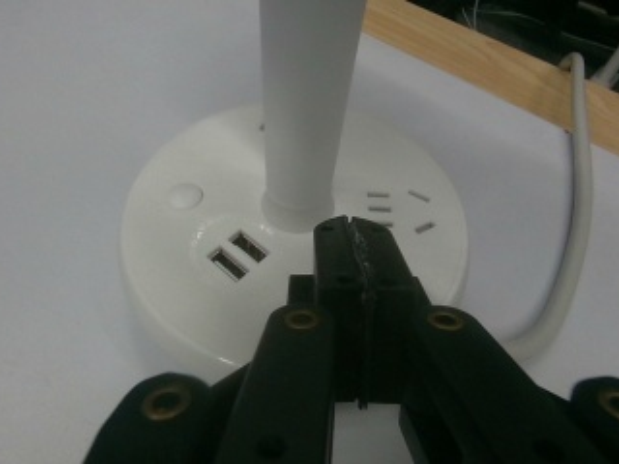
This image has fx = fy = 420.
Query: Which has the lower depth value, the thin upright stem at pixel (308, 95) or the round button at pixel (184, 196)?
Result: thin upright stem
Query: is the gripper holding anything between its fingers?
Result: no, nothing
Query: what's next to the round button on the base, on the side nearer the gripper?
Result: two usb ports
Query: Is the spot at (287, 55) set back farther from the camera than the spot at (12, 372)?
Result: no
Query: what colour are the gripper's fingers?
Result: the gripper's fingers are black.
